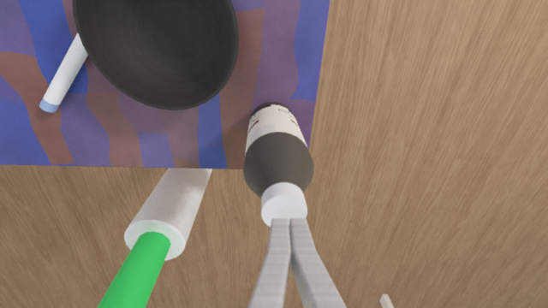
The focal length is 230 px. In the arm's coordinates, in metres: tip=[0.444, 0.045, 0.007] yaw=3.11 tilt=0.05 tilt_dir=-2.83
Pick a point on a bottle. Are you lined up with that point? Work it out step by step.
Bottle: at (277, 162)
Where the gripper would land: (285, 205)
Offset right in the picture ≈ -0.002 m
Offset up in the picture ≈ 0.013 m
Picture right, in the arm's axes = (cos(yaw), sin(yaw)) = (cos(3.11), sin(3.11)) = (-1.000, 0.032)
Picture up, in the arm's axes = (-sin(yaw), cos(yaw)) = (-0.032, -1.000)
Move = offset right × picture right + offset up × picture up = -0.002 × (-1.000, 0.032) + 0.013 × (-0.032, -1.000) = (0.002, -0.013) m
New position = tip + move = (0.444, 0.045) + (0.002, -0.013) = (0.446, 0.032) m
Distance to move = √(0.002² + (-0.013)²) = 0.013 m
Lined up (within 0.02 m)? 0.013 < 0.02, so yes
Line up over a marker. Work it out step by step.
Marker: at (64, 76)
Where the gripper would land: (285, 205)
Offset right in the picture ≈ -0.222 m
Offset up in the picture ≈ 0.054 m
Picture right, in the arm's axes = (cos(yaw), sin(yaw)) = (cos(3.11), sin(3.11)) = (-1.000, 0.032)
Picture up, in the arm's axes = (-sin(yaw), cos(yaw)) = (-0.032, -1.000)
Move = offset right × picture right + offset up × picture up = -0.222 × (-1.000, 0.032) + 0.054 × (-0.032, -1.000) = (0.220, -0.061) m
New position = tip + move = (0.444, 0.045) + (0.220, -0.061) = (0.664, -0.016) m
Distance to move = √(0.220² + (-0.061)²) = 0.228 m
Lined up before the move (within 0.02 m)? 0.228 ≥ 0.02, so no
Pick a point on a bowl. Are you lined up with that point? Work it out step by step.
Bowl: at (161, 47)
Where the gripper would land: (285, 205)
Offset right in the picture ≈ -0.120 m
Offset up in the picture ≈ 0.083 m
Picture right, in the arm's axes = (cos(yaw), sin(yaw)) = (cos(3.11), sin(3.11)) = (-1.000, 0.032)
Picture up, in the arm's axes = (-sin(yaw), cos(yaw)) = (-0.032, -1.000)
Move = offset right × picture right + offset up × picture up = -0.120 × (-1.000, 0.032) + 0.083 × (-0.032, -1.000) = (0.117, -0.087) m
New position = tip + move = (0.444, 0.045) + (0.117, -0.087) = (0.561, -0.042) m
Distance to move = √(0.117² + (-0.087)²) = 0.146 m
Lined up (within 0.02 m)? 0.146 ≥ 0.02, so no
